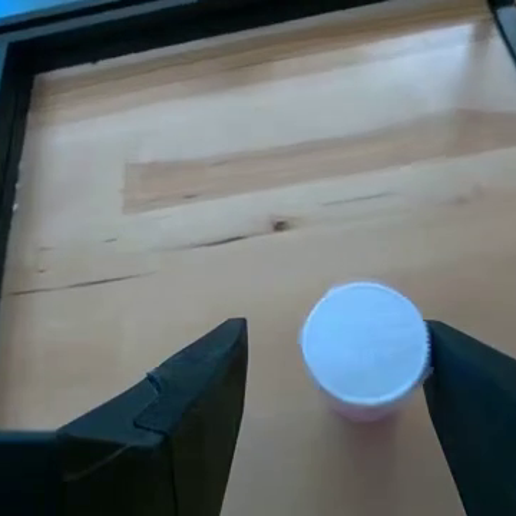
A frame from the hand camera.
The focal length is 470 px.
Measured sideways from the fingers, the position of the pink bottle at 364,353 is 0.4 cm right.
